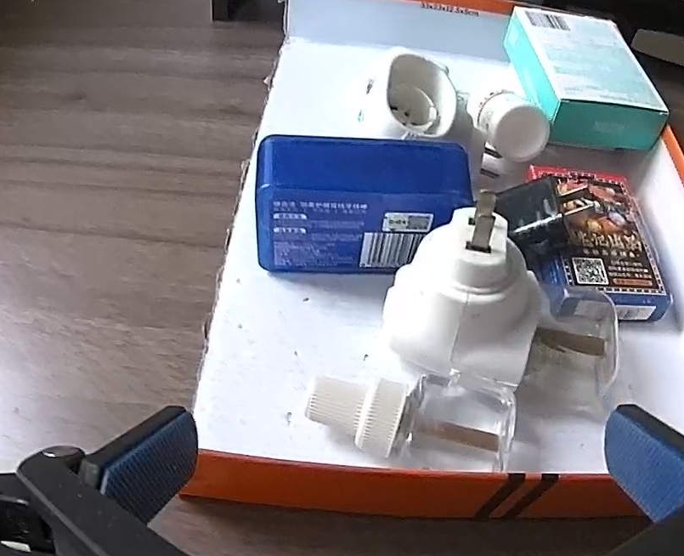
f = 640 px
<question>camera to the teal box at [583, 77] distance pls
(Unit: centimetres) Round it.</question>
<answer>32 cm</answer>
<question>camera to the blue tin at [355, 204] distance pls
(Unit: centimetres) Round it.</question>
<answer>25 cm</answer>
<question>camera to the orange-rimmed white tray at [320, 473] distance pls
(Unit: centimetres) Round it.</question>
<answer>19 cm</answer>
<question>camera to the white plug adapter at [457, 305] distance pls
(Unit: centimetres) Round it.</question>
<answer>22 cm</answer>
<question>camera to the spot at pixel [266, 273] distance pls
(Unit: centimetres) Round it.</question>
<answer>29 cm</answer>
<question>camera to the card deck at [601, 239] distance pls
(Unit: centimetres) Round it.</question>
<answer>29 cm</answer>
